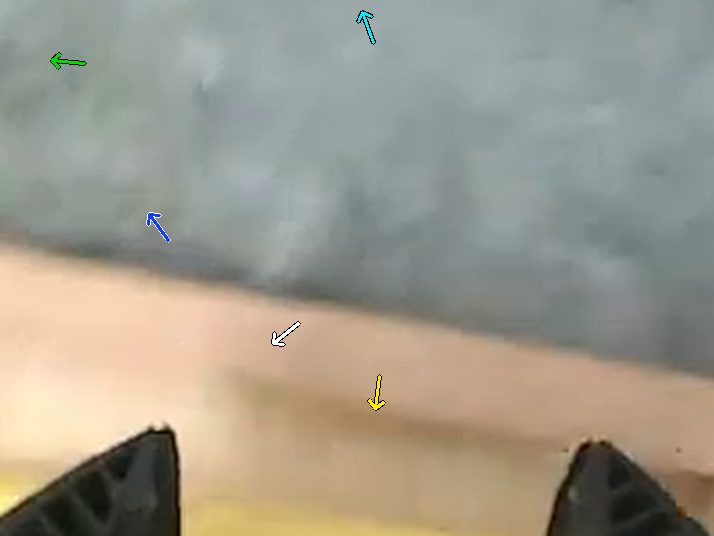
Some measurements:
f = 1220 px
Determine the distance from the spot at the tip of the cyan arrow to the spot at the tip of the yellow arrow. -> 46 mm
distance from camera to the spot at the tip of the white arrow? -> 136 mm
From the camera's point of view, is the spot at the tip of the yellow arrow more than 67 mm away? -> yes
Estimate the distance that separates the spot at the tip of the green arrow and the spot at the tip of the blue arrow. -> 22 mm
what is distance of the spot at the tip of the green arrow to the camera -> 143 mm
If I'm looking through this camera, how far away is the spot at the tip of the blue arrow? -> 144 mm
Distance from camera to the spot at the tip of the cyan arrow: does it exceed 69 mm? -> yes
